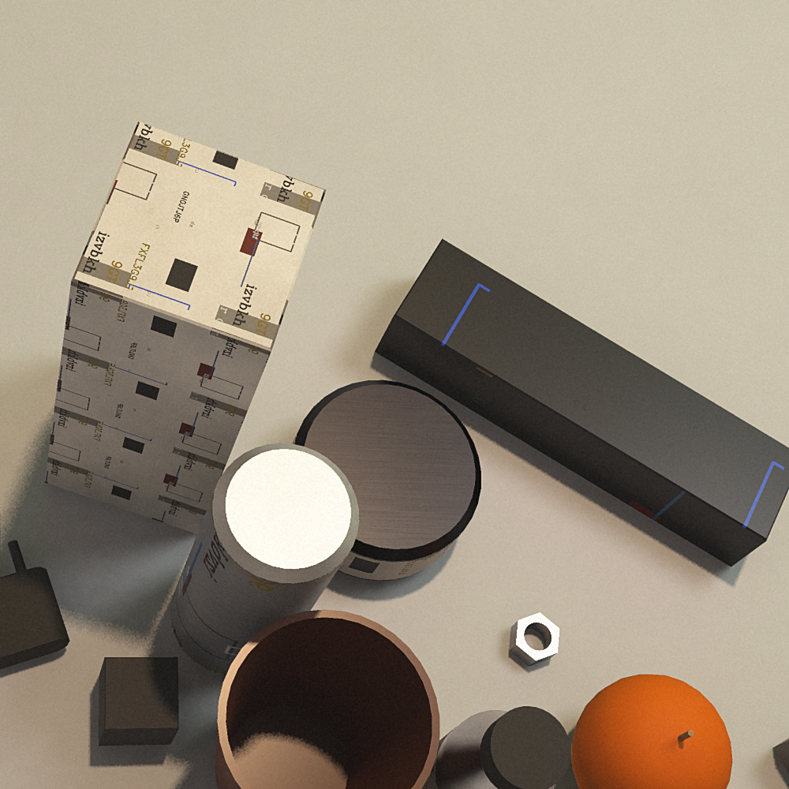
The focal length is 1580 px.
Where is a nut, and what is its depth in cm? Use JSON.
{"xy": [546, 633], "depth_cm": 70.2}
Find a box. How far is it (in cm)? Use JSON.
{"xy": [589, 405], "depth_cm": 71.8}
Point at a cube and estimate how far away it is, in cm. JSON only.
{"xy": [138, 701], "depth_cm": 62.2}
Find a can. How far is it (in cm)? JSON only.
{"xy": [262, 550], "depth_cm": 54.9}
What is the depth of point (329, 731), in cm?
66.2
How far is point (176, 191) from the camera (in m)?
0.542
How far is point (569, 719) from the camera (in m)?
0.694
